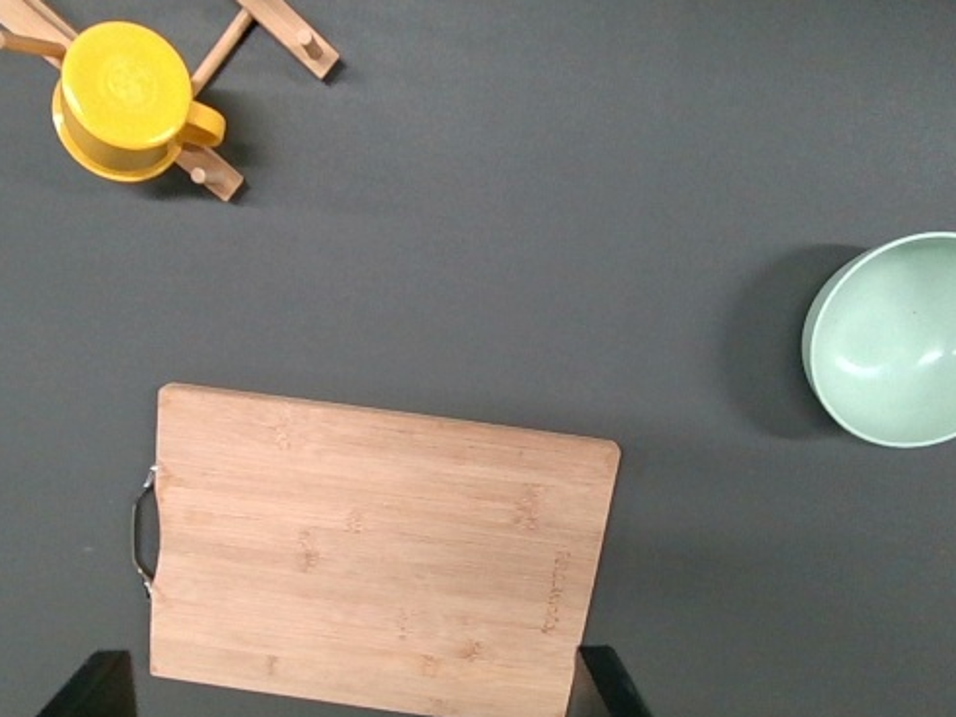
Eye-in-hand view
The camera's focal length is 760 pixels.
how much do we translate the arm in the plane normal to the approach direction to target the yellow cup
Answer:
13.8 centimetres left, 20.7 centimetres up
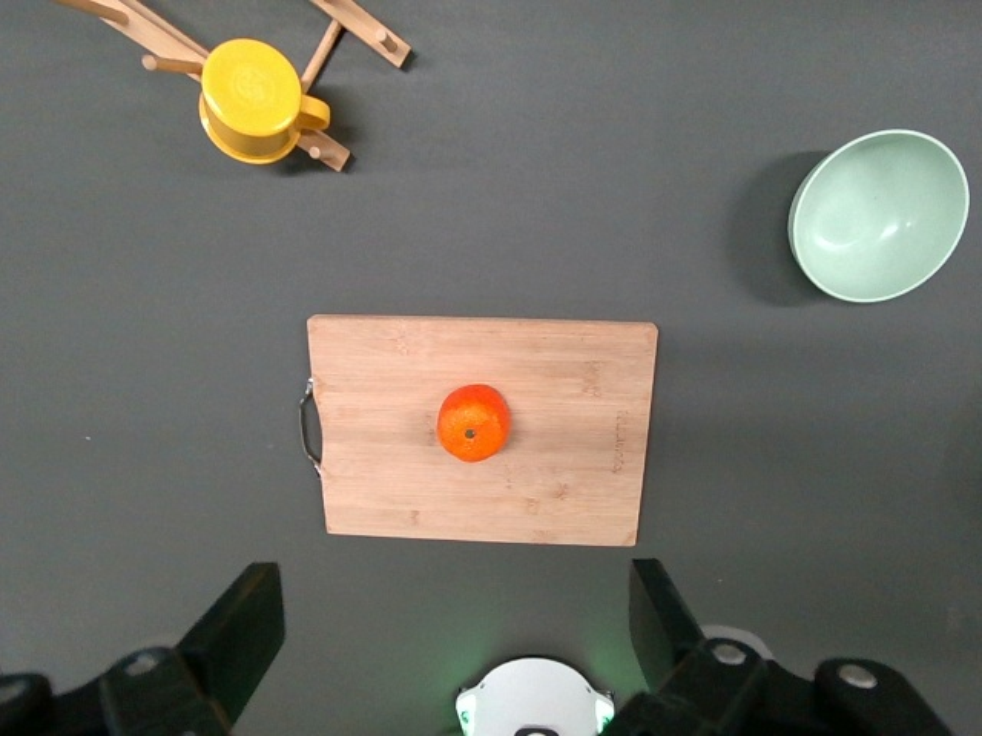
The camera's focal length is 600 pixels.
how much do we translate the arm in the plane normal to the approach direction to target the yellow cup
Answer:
15.9 centimetres left, 23.5 centimetres up
